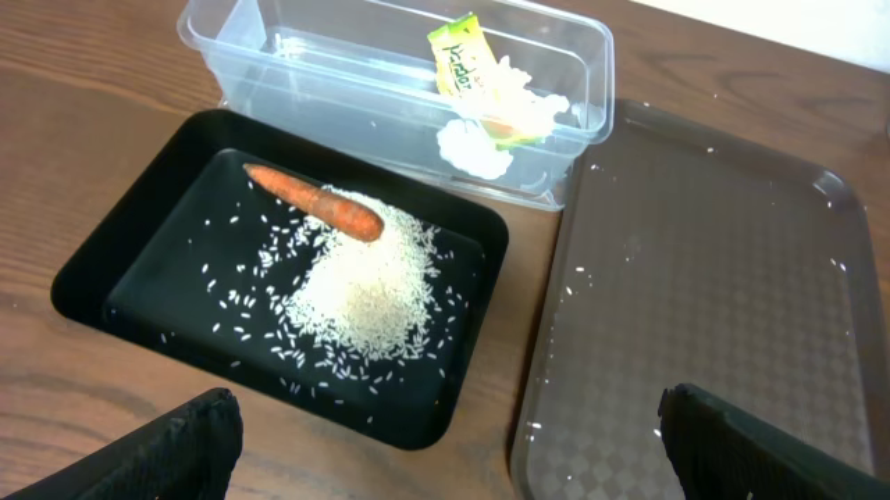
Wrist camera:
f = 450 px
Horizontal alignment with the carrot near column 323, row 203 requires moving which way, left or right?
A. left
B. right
A. left

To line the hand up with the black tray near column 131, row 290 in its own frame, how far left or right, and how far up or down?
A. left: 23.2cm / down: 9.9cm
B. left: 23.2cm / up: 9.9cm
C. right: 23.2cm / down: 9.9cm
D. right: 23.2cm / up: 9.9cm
A. left: 23.2cm / down: 9.9cm

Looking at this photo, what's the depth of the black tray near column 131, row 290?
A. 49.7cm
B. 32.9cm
B. 32.9cm

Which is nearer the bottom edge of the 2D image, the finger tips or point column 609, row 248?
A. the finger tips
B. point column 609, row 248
A. the finger tips

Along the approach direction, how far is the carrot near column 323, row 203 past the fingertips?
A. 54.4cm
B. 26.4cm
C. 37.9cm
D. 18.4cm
B. 26.4cm

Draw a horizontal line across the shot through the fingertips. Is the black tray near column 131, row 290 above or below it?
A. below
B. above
B. above

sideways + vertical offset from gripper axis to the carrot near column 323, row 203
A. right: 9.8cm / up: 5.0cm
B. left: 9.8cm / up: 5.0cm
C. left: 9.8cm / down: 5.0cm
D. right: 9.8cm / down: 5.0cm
C. left: 9.8cm / down: 5.0cm

